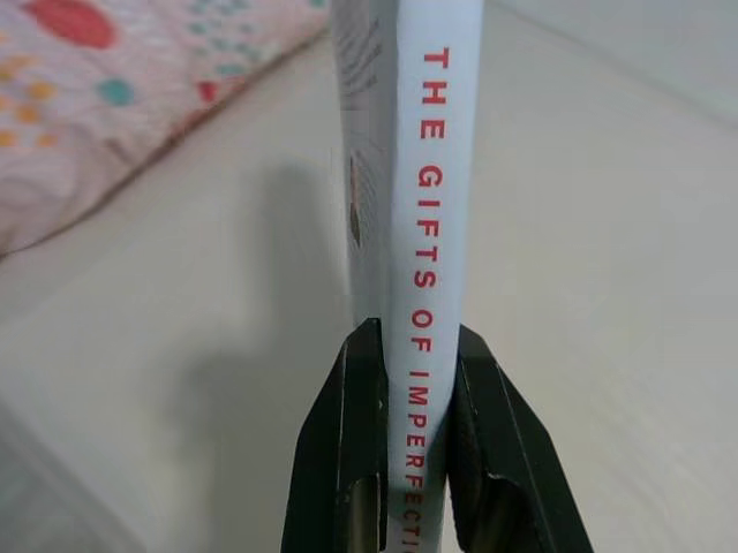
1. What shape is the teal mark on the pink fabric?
The teal mark is roughly round, like a dot.
2. Which is farther from the spot the photo was taken from, pixel (281, 36) or pixel (270, 275)? Answer in a sentence.
Pixel (281, 36) sits farther back.
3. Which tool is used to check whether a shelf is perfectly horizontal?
A spirit level
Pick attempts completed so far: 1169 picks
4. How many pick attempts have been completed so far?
So far, 1169 picks have been completed.
5. Work out how far the thin book at (415, 173) is from the camera's viewpoint. Tell me briefly.
Approximately 68 mm.
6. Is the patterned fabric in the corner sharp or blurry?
The patterned fabric looks blurry.
7. Which has the larger distance to the camera, pixel (363, 449) or pixel (99, 211)? Answer in a sentence.
Pixel (99, 211), it's more distant.
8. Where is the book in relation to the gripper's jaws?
The book is held between the two black jaws.
9. Find the depth of pixel (40, 95). Tell me briefly.
About 355 mm from the camera.
